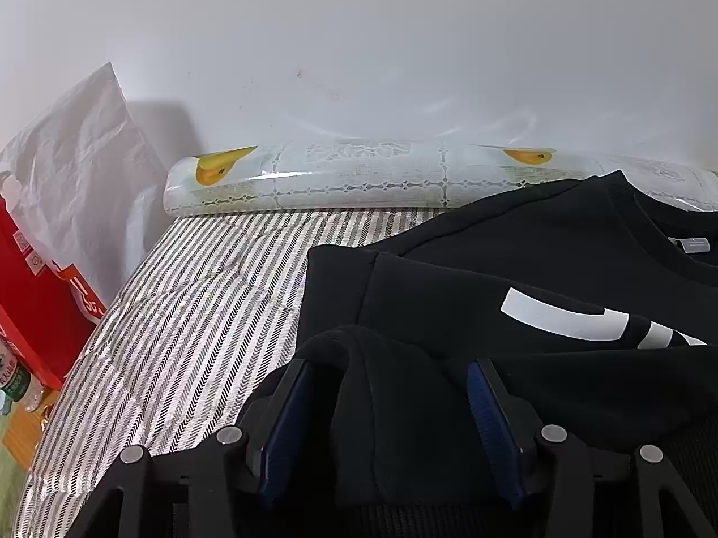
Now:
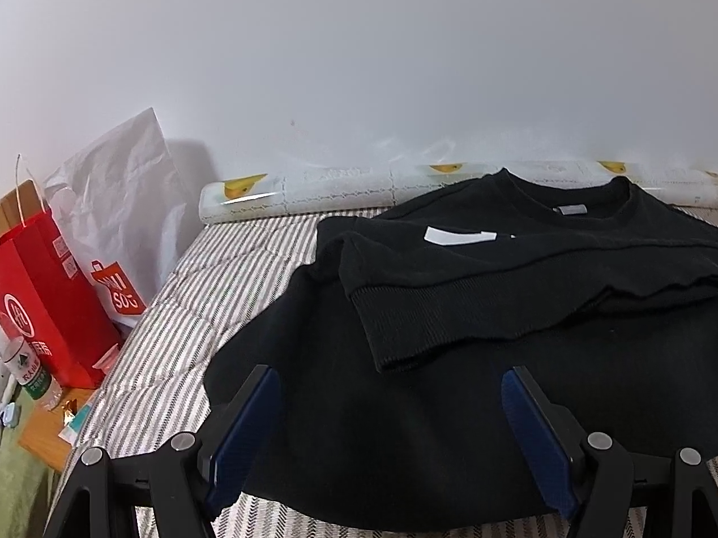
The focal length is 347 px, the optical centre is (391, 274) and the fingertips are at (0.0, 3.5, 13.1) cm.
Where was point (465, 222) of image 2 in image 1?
[558, 249]
